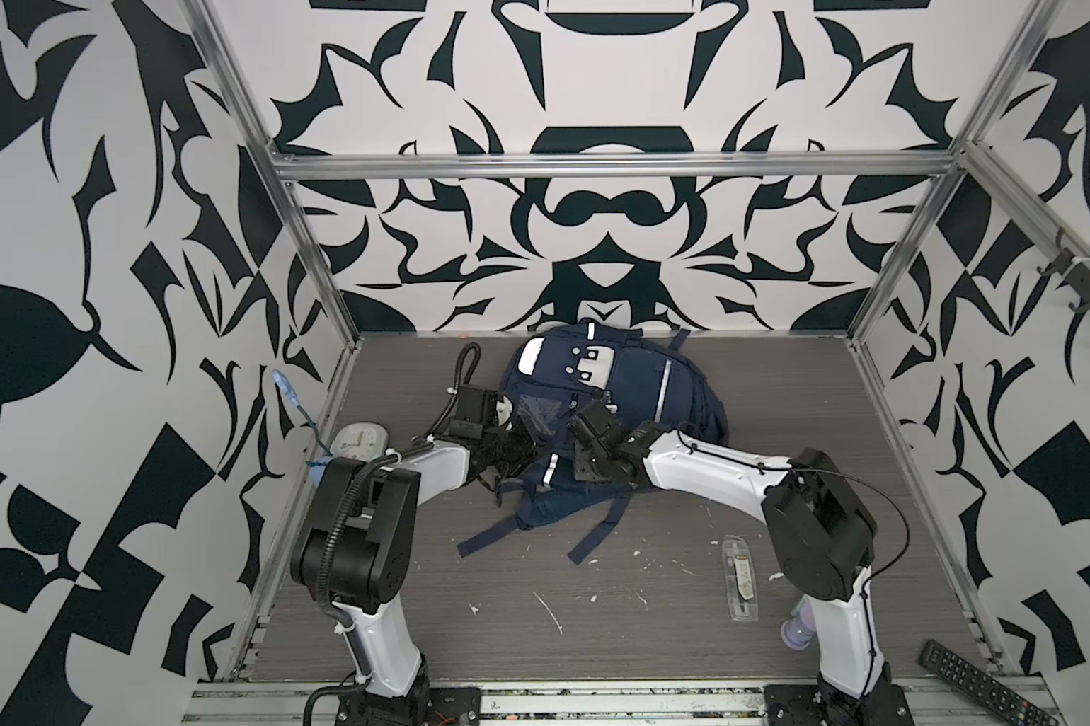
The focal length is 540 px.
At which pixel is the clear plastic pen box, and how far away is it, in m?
(742, 593), 0.854 m
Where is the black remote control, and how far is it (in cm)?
(1005, 703), 75.5 cm
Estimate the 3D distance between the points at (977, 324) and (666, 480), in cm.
66.3
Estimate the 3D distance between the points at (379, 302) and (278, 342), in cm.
27.3
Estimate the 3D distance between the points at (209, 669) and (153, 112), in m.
0.792
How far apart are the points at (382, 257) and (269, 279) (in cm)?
22.3
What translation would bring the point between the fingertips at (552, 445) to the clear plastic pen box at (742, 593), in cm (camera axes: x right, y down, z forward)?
30.8, 22.4, -11.9
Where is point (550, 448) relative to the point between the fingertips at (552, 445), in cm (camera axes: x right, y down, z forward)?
-0.3, 0.3, -2.1
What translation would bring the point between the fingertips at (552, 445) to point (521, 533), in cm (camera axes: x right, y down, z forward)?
-5.0, 14.9, -4.6
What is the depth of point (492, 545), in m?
0.921
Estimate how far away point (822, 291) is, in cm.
120.1
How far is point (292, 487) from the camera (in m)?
1.045
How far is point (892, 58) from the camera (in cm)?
83.7
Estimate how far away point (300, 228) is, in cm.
103.6
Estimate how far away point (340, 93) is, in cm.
87.2
